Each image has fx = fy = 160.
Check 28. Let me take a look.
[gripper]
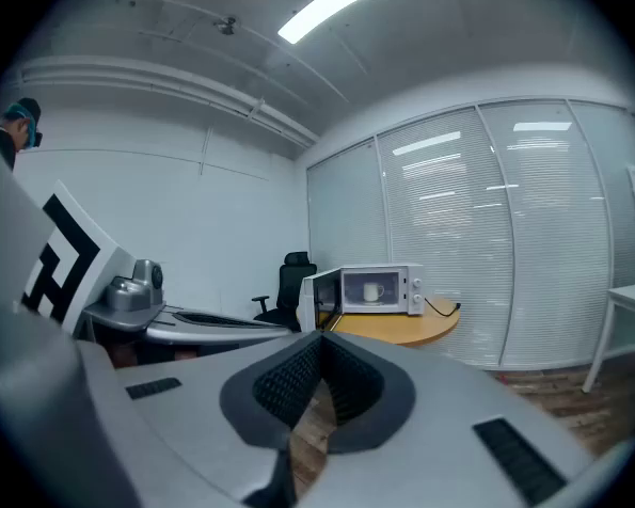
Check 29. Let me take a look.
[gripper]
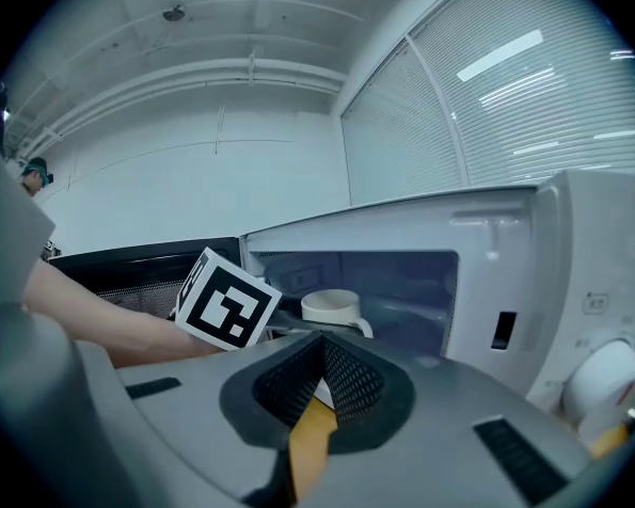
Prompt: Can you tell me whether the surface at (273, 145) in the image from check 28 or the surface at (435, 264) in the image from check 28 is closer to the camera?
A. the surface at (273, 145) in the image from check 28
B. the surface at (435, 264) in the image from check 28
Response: B. the surface at (435, 264) in the image from check 28

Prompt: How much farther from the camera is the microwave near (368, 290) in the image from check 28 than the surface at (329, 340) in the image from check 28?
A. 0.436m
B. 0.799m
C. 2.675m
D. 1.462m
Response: B. 0.799m

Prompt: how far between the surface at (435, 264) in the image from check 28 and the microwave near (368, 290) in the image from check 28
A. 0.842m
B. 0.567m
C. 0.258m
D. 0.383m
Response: A. 0.842m

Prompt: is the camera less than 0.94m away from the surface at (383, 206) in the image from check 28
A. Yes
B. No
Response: B. No

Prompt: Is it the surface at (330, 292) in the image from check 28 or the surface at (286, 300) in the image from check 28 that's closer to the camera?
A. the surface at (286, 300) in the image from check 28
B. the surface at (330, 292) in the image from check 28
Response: B. the surface at (330, 292) in the image from check 28

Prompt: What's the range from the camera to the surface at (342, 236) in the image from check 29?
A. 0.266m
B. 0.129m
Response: B. 0.129m

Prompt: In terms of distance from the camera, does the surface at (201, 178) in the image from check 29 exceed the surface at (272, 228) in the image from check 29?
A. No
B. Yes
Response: B. Yes

